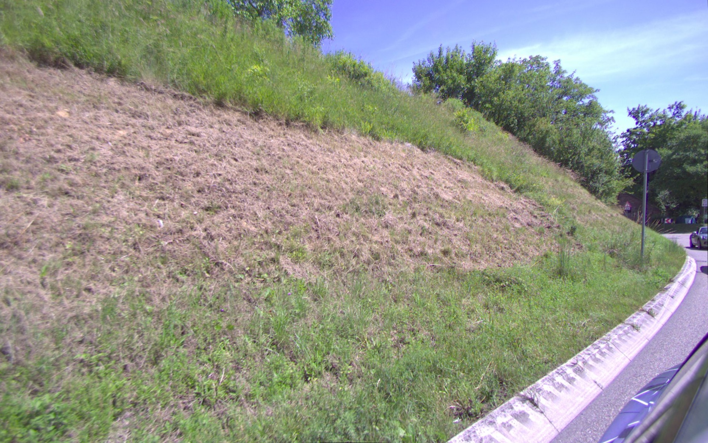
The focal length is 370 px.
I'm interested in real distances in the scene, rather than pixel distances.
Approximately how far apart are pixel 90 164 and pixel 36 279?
1.63 m

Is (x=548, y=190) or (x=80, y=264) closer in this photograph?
(x=80, y=264)

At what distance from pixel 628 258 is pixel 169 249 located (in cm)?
1057

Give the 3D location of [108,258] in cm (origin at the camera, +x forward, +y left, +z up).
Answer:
(309, 203, -34)

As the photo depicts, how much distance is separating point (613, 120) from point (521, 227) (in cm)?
3127

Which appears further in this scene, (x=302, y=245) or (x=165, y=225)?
(x=302, y=245)

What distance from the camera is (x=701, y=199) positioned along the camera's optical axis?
157 feet

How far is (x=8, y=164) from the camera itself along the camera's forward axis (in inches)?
132

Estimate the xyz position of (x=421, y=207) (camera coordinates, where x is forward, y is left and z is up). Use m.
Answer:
(6.83, -1.34, 0.18)

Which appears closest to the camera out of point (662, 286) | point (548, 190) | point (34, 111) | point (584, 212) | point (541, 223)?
point (34, 111)

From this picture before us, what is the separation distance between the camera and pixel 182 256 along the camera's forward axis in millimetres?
3421

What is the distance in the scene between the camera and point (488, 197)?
925 centimetres

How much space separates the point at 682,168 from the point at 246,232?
5374 cm

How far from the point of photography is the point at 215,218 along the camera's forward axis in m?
4.14

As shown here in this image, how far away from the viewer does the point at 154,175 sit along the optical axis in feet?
13.8

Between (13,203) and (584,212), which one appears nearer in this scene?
(13,203)

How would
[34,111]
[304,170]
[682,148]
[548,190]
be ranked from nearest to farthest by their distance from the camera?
[34,111]
[304,170]
[548,190]
[682,148]

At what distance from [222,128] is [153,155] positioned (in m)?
1.60

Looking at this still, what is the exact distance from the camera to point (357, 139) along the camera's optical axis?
330 inches

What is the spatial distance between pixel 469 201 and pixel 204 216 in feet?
19.8

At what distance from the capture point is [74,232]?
314 cm

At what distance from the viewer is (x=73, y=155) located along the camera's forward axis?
3.89 meters

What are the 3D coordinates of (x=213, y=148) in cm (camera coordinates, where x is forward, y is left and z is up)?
(530, 197, 95)
